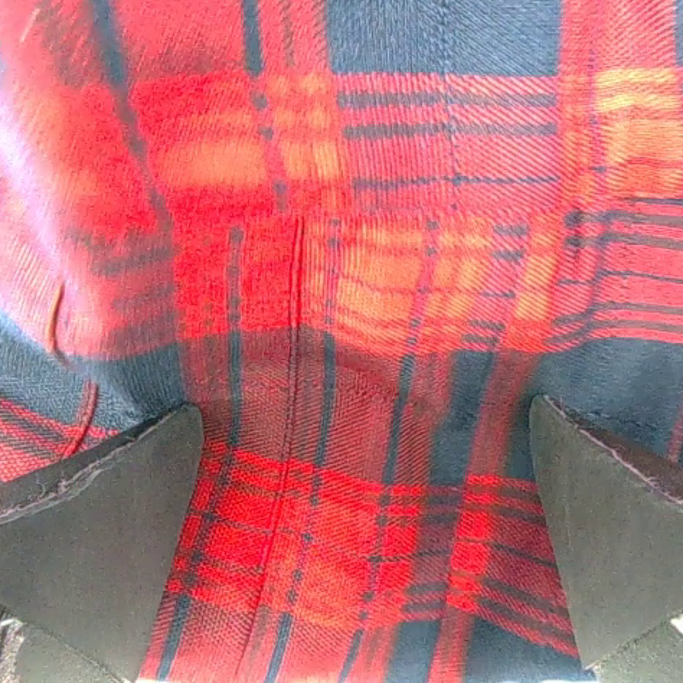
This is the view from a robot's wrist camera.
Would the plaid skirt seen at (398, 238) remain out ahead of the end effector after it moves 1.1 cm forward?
yes
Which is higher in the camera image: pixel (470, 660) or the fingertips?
the fingertips
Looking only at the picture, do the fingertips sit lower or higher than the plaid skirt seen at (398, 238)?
lower
